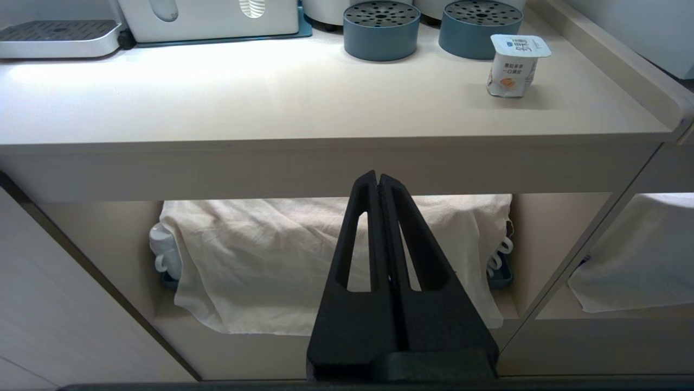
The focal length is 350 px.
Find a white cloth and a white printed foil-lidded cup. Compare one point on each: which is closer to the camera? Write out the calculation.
White cloth: pixel (256, 243), depth: about 74.3 cm
White printed foil-lidded cup: pixel (521, 49), depth: about 41.9 cm
Depths: 41.9 < 74.3
Answer: white printed foil-lidded cup
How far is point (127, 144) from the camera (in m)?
0.404
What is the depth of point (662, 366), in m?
0.995
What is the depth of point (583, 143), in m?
0.409
